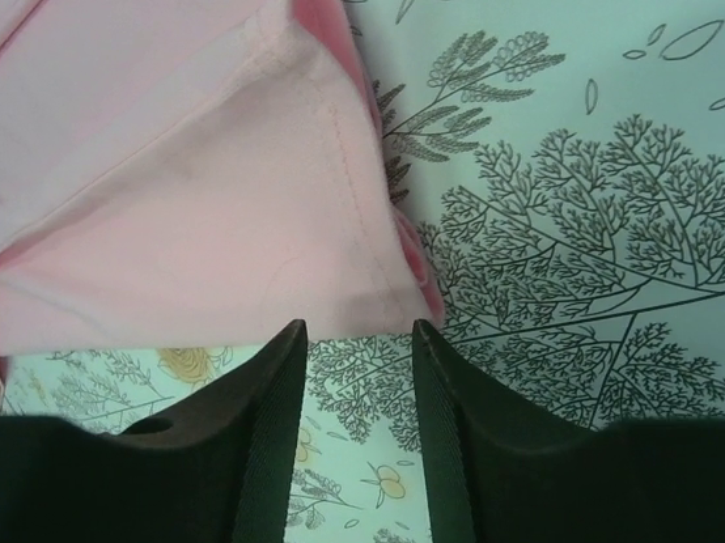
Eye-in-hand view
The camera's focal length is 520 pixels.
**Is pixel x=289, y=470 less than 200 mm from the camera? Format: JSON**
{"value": true}

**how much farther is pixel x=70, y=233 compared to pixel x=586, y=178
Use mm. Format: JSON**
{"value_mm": 140}

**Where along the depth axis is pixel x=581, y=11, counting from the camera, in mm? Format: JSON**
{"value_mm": 111}

